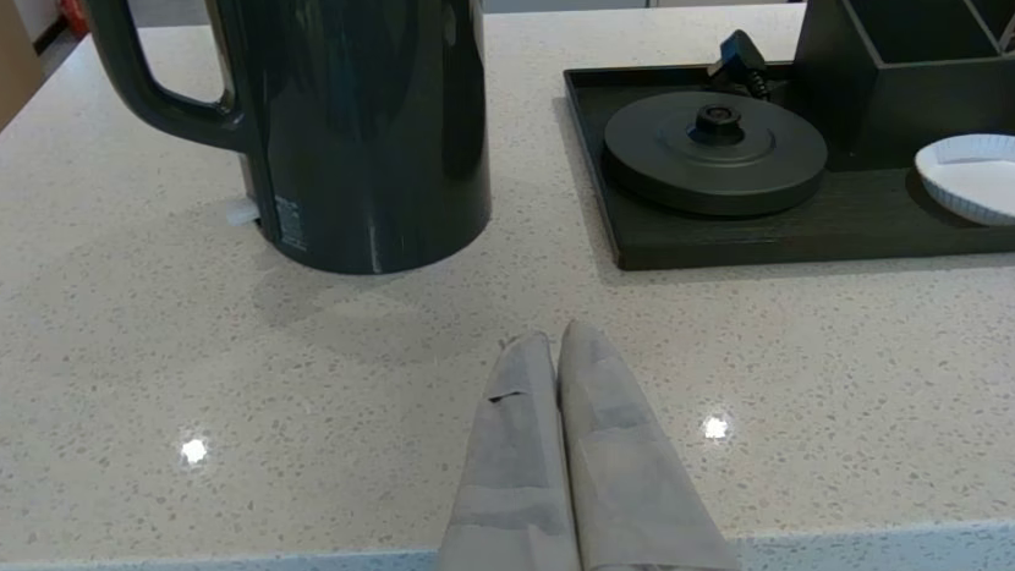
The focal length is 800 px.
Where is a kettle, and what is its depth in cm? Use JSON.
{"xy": [360, 99], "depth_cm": 36.6}
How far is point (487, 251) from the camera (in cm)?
46.1
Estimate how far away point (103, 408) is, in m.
0.374
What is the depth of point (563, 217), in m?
0.484
